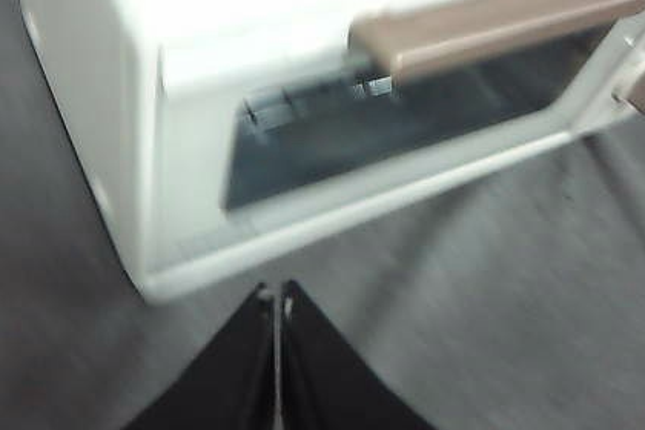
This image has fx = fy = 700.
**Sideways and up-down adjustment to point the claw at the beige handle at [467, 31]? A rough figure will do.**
right 3 inches, up 1 inch

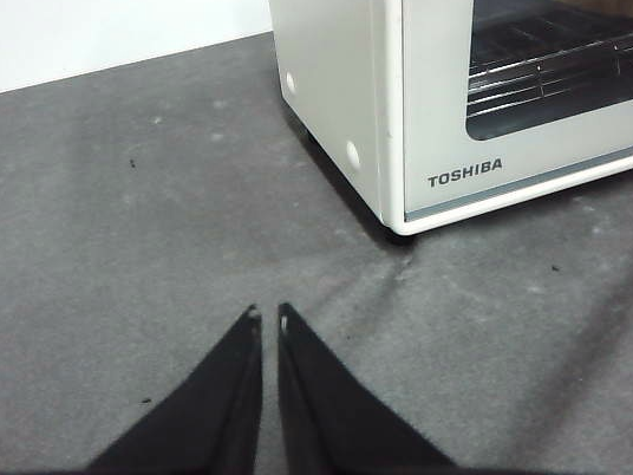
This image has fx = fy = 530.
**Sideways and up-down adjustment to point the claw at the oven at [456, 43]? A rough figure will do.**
right 3 inches, up 2 inches

